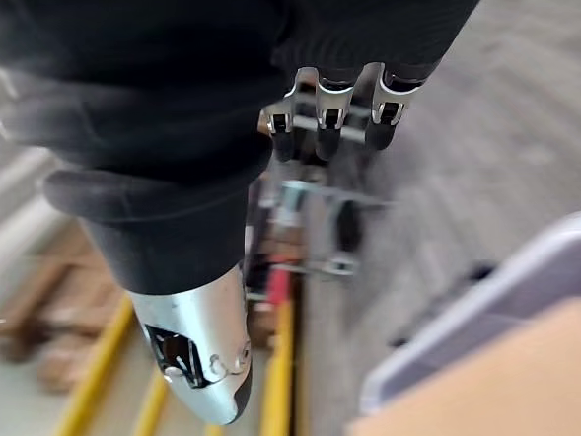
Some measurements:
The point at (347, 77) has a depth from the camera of 0.141 m.
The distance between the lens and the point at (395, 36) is 0.073 m.
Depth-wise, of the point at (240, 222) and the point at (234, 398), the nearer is the point at (240, 222).
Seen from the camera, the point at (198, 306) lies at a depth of 0.073 m.
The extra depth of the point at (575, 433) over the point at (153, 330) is 0.066 m.
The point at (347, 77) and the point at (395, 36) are 0.072 m apart.
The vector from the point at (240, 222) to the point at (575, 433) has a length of 0.195 m.
